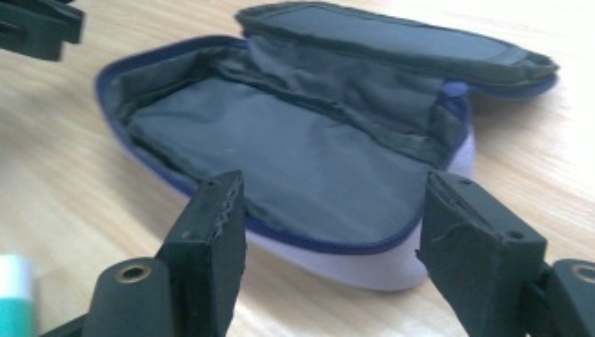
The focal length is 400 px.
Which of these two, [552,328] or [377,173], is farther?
[377,173]

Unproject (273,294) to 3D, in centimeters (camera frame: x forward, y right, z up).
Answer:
(18.2, -1.1, -5.8)

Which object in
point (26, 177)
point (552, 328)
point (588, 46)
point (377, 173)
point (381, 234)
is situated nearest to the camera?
point (552, 328)

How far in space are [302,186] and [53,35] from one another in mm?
163

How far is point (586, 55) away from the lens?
27.7 cm

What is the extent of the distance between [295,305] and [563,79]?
0.232 meters

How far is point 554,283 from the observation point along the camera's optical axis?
2.50 inches

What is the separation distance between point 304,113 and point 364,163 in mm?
60

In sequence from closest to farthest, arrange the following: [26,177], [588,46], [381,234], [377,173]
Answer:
[381,234] → [377,173] → [26,177] → [588,46]

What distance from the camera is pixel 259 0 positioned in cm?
41.2

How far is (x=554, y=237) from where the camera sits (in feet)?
0.599

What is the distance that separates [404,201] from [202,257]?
0.144 metres

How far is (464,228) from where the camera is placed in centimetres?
7.8

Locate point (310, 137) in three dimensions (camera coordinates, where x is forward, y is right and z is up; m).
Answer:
(0.242, 0.008, 0.019)

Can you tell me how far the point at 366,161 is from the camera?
22.2cm

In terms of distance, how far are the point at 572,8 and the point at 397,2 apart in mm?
142

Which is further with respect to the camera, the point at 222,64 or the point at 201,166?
the point at 222,64

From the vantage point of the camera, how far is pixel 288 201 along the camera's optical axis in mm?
206

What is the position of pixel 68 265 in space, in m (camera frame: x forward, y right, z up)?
(0.208, -0.121, -0.051)

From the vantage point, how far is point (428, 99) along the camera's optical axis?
0.714 feet

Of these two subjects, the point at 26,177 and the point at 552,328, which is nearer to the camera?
the point at 552,328

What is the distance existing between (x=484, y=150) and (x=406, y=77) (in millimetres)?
62

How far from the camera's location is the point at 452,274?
83 millimetres
